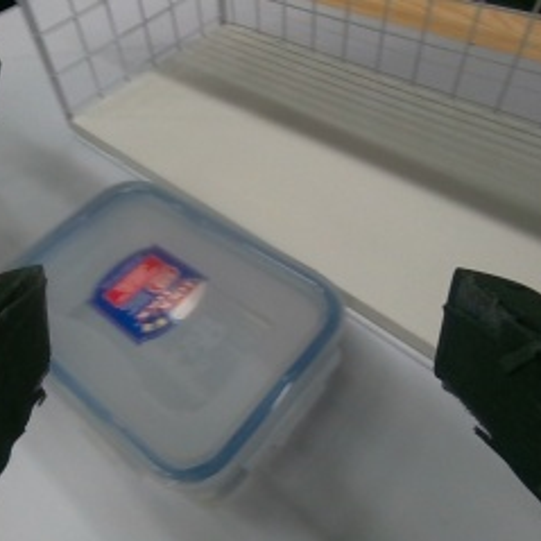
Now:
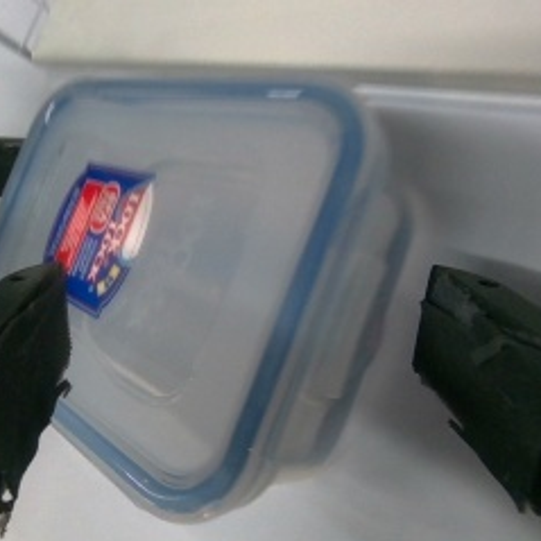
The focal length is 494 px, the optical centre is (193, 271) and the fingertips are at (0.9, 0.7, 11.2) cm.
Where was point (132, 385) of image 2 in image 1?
[152, 398]
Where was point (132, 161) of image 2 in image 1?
[192, 262]
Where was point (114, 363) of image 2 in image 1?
[143, 379]
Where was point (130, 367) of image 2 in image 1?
[155, 386]
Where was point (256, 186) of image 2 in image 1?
[276, 317]
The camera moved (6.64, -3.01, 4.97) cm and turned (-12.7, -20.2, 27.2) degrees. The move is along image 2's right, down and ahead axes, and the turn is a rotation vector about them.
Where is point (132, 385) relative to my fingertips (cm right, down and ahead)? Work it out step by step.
Same point in image 1: (152, 398)
Lens distortion: small
Without the rotation = (152, 398) rotated by (12.7, 20.2, -27.2) degrees = (361, 255)
Shift in x = 361 - 132 = 229 px
Pixels from centre = 361 - 193 = 168 px
Depth = (focal length * move right - pixels from centre * move ahead) / shift = (494 * 6.64 - 168 * 4.97) / 229 = (3280.16 - 834.96) / 229 = 2445.2 / 229 = 10.7 cm
Right of the camera = (x - centre x) * depth / focal length = (132 - 193) * 10.7 / 494 = -1.3 cm
Down from the camera = (y - centre y) * depth / focal length = (385 - 271) * 10.7 / 494 = 2.5 cm
Offset = (right, down, depth) - fingertips = (-1.3, 2.5, 10.7) - (0.9, 0.7, 11.2) = (-2.2, 1.8, -0.5) cm
Between the fingers? maybe
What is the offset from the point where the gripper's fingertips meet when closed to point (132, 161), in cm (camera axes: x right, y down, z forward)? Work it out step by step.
Same point in image 1: (192, 262)
Lens distortion: small
Without the rotation = (192, 262) rotated by (12.7, 20.2, -27.2) degrees = (338, 107)
Shift in x = 338 - 132 = 206 px
Pixels from centre = 338 - 193 = 145 px
Depth = (focal length * move right - pixels from centre * move ahead) / shift = (494 * 6.64 - 145 * 4.97) / 206 = (3280.16 - 720.65) / 206 = 2559.51 / 206 = 12.4 cm
Right of the camera = (x - centre x) * depth / focal length = (132 - 193) * 12.4 / 494 = -1.5 cm
Down from the camera = (y - centre y) * depth / focal length = (161 - 271) * 12.4 / 494 = -2.8 cm
Offset = (right, down, depth) - fingertips = (-1.5, -2.8, 12.4) - (0.9, 0.7, 11.2) = (-2.4, -3.5, 1.2) cm
Between the fingers? no
